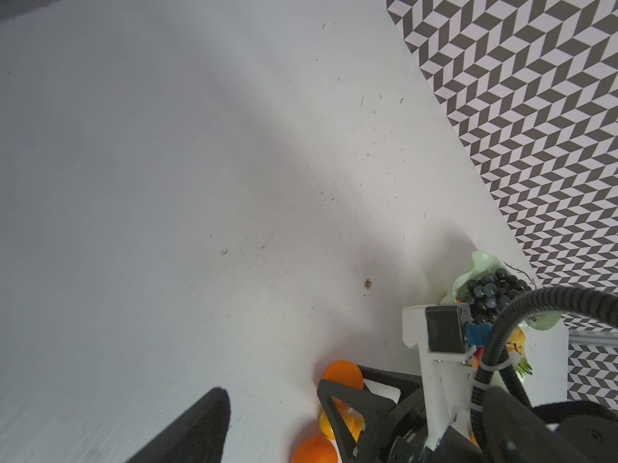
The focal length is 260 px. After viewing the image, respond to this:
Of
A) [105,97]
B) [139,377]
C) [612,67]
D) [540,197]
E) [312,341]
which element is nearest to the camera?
[139,377]

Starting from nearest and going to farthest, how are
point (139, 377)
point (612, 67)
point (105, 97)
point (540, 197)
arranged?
point (139, 377), point (105, 97), point (612, 67), point (540, 197)

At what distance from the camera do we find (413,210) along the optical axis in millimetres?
379

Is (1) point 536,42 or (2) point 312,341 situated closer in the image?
(2) point 312,341

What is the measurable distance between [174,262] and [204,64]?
0.170 meters

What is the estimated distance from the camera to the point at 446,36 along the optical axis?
0.412 meters

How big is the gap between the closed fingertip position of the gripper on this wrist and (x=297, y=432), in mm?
190

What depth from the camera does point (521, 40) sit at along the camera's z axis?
0.366 m

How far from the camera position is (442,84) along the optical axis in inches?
18.06

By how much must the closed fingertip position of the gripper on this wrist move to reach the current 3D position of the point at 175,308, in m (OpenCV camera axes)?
(-0.112, 0.000, 0.118)

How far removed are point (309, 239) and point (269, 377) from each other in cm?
12.9

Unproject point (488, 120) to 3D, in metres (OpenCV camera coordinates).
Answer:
(0.337, -0.194, 0.456)

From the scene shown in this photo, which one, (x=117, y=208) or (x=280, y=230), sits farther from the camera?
(x=280, y=230)

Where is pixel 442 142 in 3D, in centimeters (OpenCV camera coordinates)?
(24.4, -15.1, 45.1)

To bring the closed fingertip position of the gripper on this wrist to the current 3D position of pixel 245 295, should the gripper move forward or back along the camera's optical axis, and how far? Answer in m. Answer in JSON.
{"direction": "forward", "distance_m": 0.145}

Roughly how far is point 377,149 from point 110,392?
355 millimetres

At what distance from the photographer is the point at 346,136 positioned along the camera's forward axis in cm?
33.4

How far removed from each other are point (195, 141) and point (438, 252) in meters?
0.357

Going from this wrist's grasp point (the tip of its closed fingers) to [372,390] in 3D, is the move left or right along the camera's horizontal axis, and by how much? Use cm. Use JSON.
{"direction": "right", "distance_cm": 6.1}

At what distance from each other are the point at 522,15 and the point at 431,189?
0.256m

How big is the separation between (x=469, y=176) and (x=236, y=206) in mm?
466

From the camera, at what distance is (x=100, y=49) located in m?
0.218

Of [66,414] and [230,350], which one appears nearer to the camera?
[66,414]

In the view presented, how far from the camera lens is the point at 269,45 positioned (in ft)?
0.980

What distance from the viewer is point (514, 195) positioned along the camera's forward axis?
51.8 centimetres

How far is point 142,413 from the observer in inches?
7.39

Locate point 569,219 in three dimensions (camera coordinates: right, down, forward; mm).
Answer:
(556, -26, 489)
